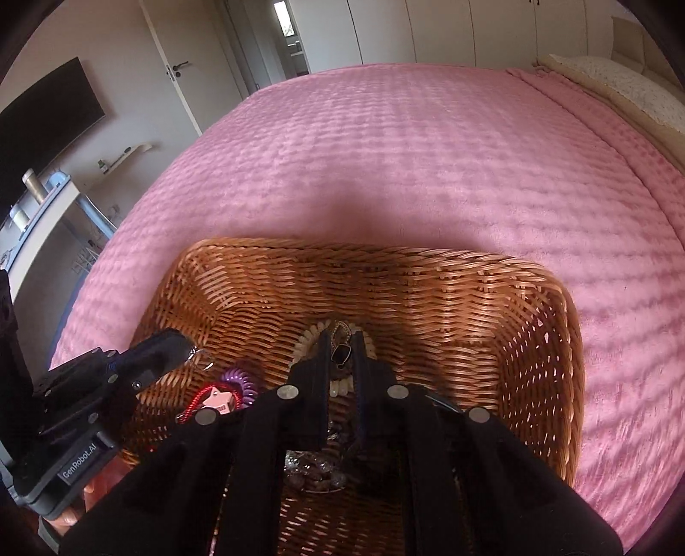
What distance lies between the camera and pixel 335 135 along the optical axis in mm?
394

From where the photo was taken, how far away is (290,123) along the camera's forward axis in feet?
1.58

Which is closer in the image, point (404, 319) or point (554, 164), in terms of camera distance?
point (404, 319)

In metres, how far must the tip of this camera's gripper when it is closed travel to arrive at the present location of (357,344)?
0.02

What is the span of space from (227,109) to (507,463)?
108.80 inches

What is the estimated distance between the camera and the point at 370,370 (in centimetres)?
9.2

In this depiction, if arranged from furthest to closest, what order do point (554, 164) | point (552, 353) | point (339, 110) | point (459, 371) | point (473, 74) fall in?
point (473, 74)
point (339, 110)
point (554, 164)
point (459, 371)
point (552, 353)

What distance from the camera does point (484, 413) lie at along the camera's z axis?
0.212 feet

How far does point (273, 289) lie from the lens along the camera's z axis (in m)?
0.20

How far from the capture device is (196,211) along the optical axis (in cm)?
34.9

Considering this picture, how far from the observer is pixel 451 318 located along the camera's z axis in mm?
162

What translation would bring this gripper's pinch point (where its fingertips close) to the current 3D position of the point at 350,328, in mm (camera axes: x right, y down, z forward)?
(5, -2, 48)

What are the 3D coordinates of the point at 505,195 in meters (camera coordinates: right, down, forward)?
(0.183, -0.092, 0.243)

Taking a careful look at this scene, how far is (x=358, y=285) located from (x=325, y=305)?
3.3 cm

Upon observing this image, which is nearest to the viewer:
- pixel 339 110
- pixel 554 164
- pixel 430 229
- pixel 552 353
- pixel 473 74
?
pixel 552 353

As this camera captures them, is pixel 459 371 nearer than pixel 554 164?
Yes

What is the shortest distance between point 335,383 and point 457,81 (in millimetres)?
809

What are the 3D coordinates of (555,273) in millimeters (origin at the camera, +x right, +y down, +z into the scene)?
(190, -3, 178)

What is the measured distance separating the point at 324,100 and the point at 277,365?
628 mm

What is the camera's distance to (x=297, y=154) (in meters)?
0.38

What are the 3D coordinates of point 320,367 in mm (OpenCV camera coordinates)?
(-8, 33, 94)

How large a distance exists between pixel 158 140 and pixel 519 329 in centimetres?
212.7

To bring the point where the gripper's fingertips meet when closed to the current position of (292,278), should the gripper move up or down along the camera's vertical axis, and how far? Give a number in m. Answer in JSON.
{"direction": "up", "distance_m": 0.036}

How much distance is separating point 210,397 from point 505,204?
322mm

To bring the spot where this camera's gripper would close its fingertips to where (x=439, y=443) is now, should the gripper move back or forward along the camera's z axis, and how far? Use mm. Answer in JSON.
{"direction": "back", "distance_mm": 73}

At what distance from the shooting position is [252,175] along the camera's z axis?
1.205 ft
